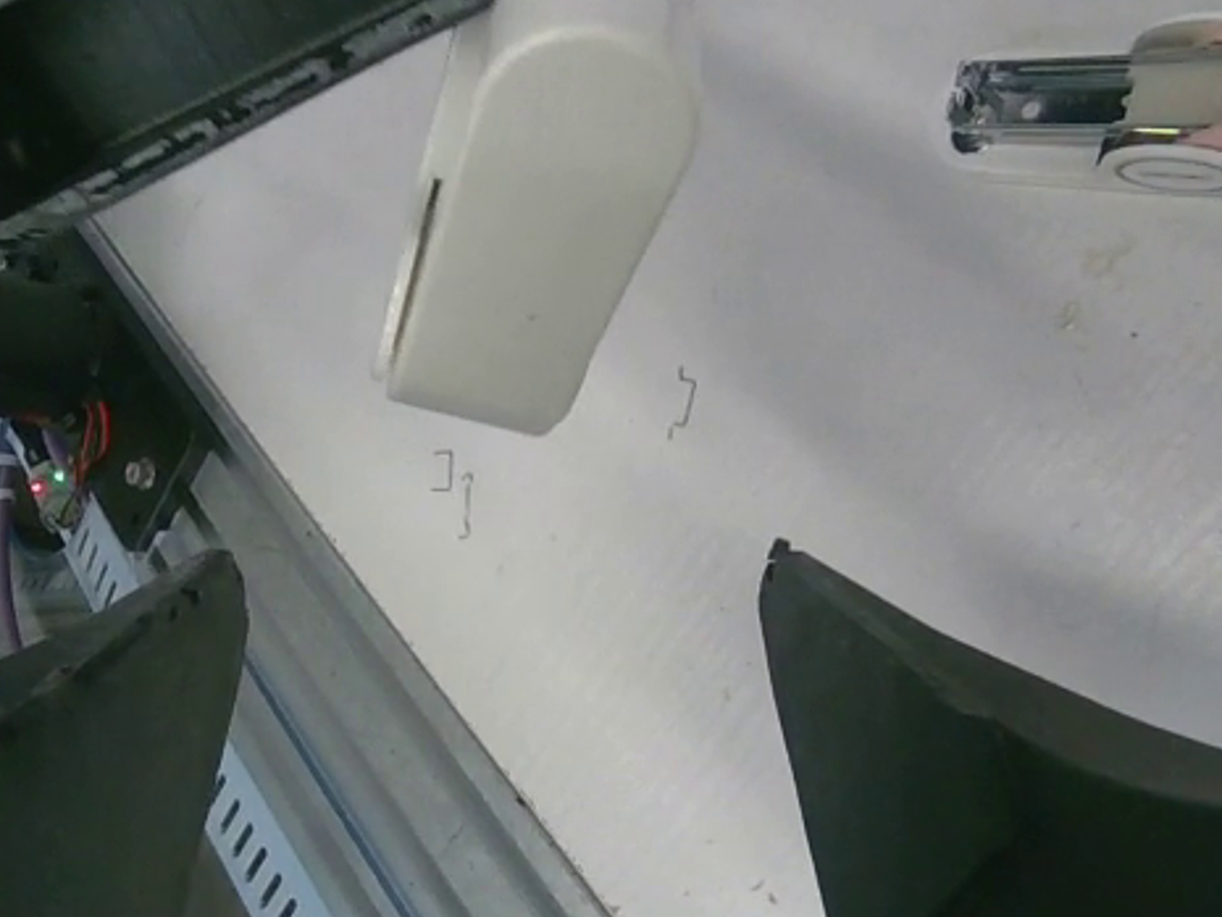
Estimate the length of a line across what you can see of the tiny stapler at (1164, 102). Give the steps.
Physical size ≈ 3.2 cm
Opposite edges: (1146, 35), (1190, 192)
Apparent size = √((1190 − 1146)² + (192 − 35)²) = 163 px
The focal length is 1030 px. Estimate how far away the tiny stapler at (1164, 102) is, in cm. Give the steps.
Distance from the camera = focal length × physical size / apparent size = 1030 × 3.2 / 163 = 20.2 cm
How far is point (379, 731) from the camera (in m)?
0.339
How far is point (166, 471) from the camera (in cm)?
41.4
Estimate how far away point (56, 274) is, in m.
0.476
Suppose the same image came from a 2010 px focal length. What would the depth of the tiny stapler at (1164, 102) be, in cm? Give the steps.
Distance from the camera = focal length × physical size / apparent size = 2010 × 3.2 / 163 = 39.5 cm
